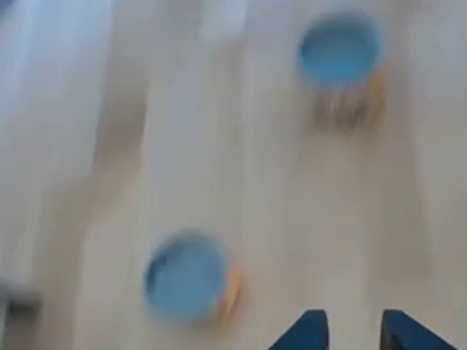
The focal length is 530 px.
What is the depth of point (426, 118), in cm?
41.8
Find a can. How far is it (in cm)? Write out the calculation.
Position in the image: (342, 71)
Endpoints: (337, 13), (346, 129)
Size in the image = sqrt((346 - 337)**2 + (129 - 13)**2) = 116 px
Physical size ~ 9.2 cm
Depth = focal length * physical size / size in the image = 530 * 9.2 / 116 = 42.0 cm
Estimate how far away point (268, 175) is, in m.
0.432
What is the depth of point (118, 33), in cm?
52.6
